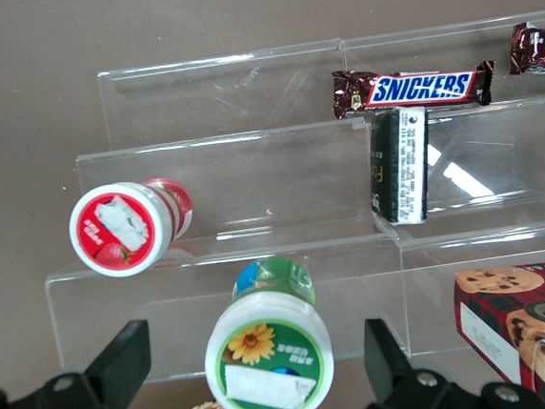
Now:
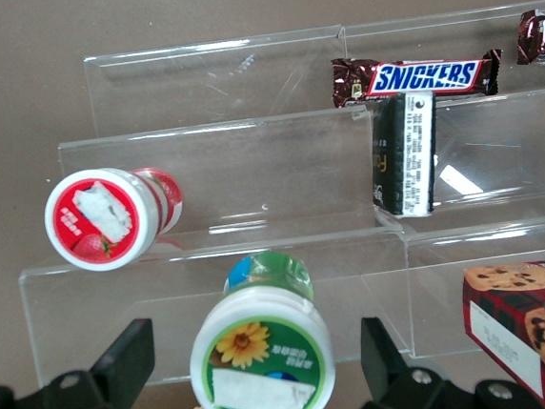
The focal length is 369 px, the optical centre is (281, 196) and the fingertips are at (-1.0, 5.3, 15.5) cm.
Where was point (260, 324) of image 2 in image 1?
[267, 325]
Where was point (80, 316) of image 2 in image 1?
[101, 318]
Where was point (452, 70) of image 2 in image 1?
[446, 81]
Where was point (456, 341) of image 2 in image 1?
[449, 339]
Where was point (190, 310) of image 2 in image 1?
[201, 311]
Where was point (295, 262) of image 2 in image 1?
[298, 267]
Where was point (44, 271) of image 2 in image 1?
[68, 276]
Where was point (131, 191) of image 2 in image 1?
[147, 204]
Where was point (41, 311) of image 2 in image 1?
[65, 313]
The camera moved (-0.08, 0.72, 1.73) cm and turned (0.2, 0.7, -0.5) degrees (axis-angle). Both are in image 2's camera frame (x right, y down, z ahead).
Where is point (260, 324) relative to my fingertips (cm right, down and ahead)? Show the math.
Same point in image 1: (267, 325)
Lens distortion: small
Corrected for the turn = (267, 325) rotated by (-0.2, -0.7, 0.5) degrees = (261, 326)
Disparity in y = 326 - 324 = 2 px, too small to triangulate
Depth ≈ 13.2 cm
Right of the camera = (x - centre x) · depth / focal length = (260 - 281) · 13.2 / 369 = -0.8 cm
Down from the camera = (y - centre y) · depth / focal length = (324 - 196) · 13.2 / 369 = 4.6 cm
From the fingertips = (right, down, depth) - fingertips = (-0.8, 4.6, 13.2) - (-1.0, 5.3, 15.5) = (0.2, -0.7, -2.3) cm
If I closed now, would that point be between the fingertips? maybe
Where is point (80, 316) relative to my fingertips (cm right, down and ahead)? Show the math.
Same point in image 1: (101, 318)
Lens distortion: small
Corrected for the turn = (101, 318) rotated by (-0.2, -0.7, 0.5) degrees = (94, 319)
Disparity in x = 94 - 80 = 14 px
Pixels from centre = 94 - 281 = -187 px
Depth = (focal length · move right - pixels from centre · move ahead) / disparity = (369 · (-0.08) - (-187) · 1.73) / 14 = (-29.52 - (-323.51)) / 14 = 293.99 / 14 = 21.0 cm
Right of the camera ≈ -11.6 cm
Down from the camera ≈ 6.9 cm
From the fingertips = (right, down, depth) - fingertips = (-11.6, 6.9, 21.0) - (-1.0, 5.3, 15.5) = (-10.6, 1.6, 5.5) cm
If I closed now, would that point be between the fingertips? no
